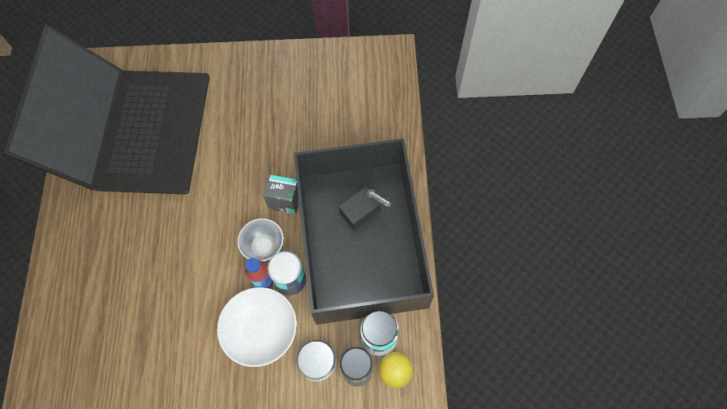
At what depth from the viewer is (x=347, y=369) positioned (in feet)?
3.871

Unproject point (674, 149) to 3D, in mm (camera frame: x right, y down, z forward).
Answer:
(1340, -236, 2541)

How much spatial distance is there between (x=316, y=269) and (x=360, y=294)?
0.121m

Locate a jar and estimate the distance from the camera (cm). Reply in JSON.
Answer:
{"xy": [379, 333], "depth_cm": 121.4}

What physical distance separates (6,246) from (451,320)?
1832 mm

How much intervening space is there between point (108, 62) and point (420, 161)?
2.854 ft

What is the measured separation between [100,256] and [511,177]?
1.683m

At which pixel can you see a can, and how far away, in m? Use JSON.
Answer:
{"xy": [316, 360], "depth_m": 1.273}

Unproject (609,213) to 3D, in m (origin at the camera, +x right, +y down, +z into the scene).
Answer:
(1.015, 0.038, 2.431)

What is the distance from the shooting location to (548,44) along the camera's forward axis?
7.632 feet

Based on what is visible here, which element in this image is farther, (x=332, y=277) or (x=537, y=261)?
(x=537, y=261)

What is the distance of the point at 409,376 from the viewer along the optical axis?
1.239 meters

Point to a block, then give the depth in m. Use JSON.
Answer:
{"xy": [359, 208], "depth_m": 1.391}

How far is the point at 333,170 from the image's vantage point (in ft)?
4.836

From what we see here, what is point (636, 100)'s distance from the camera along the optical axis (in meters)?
2.640

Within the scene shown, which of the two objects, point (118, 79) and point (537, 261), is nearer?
point (118, 79)

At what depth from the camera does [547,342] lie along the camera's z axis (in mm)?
2233

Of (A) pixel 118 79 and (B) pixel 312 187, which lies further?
(A) pixel 118 79

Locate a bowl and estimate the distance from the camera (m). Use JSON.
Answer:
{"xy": [260, 239], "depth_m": 1.416}

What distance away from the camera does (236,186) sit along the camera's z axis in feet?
4.844

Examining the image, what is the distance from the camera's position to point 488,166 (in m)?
2.524
